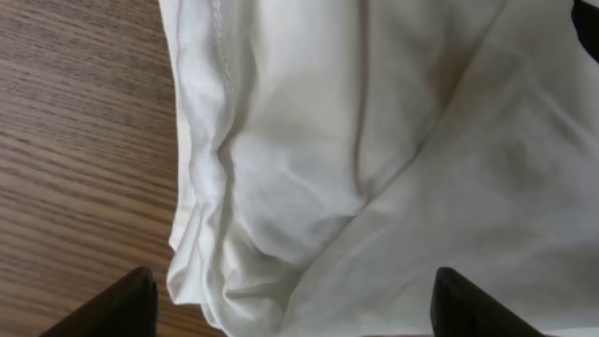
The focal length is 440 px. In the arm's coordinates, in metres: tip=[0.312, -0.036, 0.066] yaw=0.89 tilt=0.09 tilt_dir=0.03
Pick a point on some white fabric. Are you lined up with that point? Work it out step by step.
White fabric: at (414, 138)
Where the gripper would land: (285, 142)
Offset right in the image ≈ 0.047 m
Offset up in the image ≈ -0.004 m
Image right, in the arm's axes = (cos(yaw), sin(yaw)) = (cos(0.89), sin(0.89)) = (0.629, 0.777)
Image up, in the arm's axes = (-sin(yaw), cos(yaw)) = (-0.777, 0.629)
Move = offset right × image right + offset up × image up = 0.047 × (0.629, 0.777) + (-0.004) × (-0.777, 0.629) = (0.033, 0.034) m
New position = tip + move = (0.312, -0.036) + (0.033, 0.034) = (0.345, -0.002) m
Distance to move = √(0.033² + 0.034²) = 0.047 m
Lined up (within 0.02 m)? 0.047 ≥ 0.02, so no
